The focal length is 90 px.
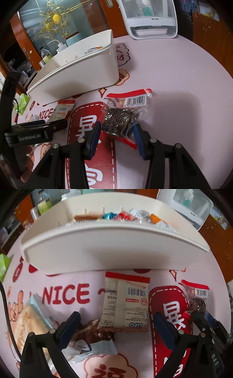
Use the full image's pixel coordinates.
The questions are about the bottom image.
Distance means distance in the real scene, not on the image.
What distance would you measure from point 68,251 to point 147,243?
8.9 cm

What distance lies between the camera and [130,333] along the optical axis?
11.0 centimetres

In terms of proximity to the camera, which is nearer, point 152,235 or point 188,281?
point 152,235

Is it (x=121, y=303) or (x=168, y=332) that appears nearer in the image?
(x=168, y=332)

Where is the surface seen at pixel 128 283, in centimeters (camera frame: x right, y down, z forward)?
(1.8, -0.6, 12.6)

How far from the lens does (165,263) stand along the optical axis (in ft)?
0.424

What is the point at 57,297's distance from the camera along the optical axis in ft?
0.396

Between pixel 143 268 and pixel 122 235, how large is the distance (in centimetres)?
8.4

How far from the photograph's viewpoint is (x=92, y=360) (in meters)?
0.092

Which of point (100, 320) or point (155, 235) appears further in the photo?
point (100, 320)

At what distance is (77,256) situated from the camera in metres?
0.099

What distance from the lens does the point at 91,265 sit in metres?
0.122

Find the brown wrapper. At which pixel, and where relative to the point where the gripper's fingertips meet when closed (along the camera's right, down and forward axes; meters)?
(93, 331), offset (-0.028, 0.020, -0.031)

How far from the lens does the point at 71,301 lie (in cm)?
12.1

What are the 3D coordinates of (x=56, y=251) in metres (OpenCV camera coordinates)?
(-0.068, -0.042, 0.080)

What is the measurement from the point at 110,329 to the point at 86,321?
0.036m

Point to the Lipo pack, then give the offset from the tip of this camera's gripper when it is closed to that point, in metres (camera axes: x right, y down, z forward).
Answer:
(126, 302), offset (0.014, -0.016, -0.018)

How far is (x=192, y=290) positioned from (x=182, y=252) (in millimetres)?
101

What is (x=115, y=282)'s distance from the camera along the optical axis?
12.6cm
